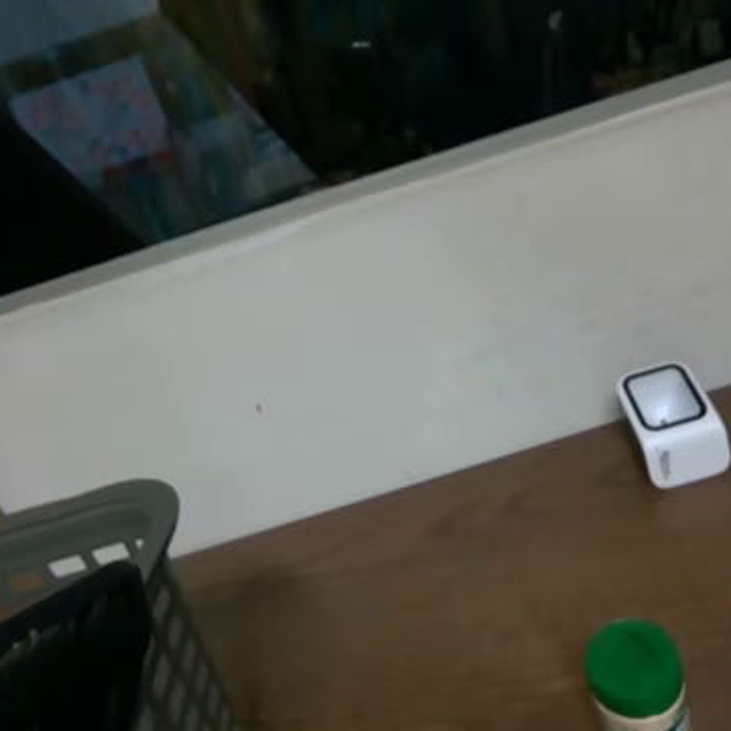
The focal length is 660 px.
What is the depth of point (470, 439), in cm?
82.3
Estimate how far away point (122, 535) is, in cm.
46.5
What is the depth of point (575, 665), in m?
0.560
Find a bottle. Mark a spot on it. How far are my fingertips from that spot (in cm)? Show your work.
Where the fingertips would meet: at (430, 599), depth ≈ 9.5 cm
Bottle: at (632, 658), depth ≈ 45.5 cm
Forward = object depth − fingertip depth = 45.5 − 9.5 = 36.0 cm
Right of the fingertips ≈ 13.6 cm
Down from the fingertips ≈ 16.9 cm
Total distance = √(forward² + right² + down²) = √(36.0² + 13.6² + 16.9²) = 42.0 cm
